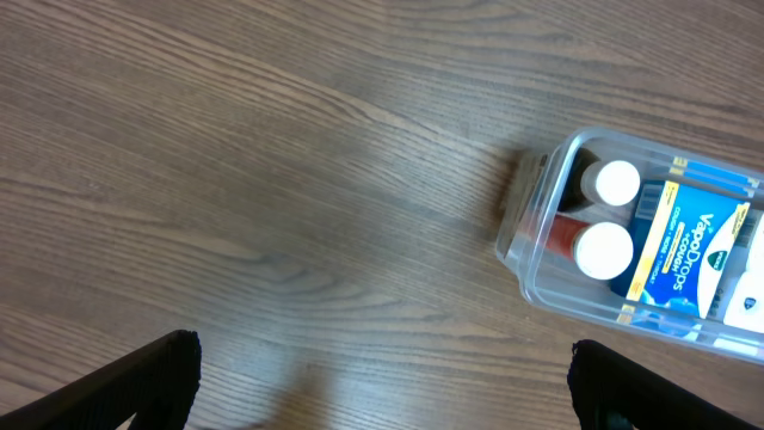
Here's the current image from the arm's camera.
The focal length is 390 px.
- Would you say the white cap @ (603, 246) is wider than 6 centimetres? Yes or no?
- No.
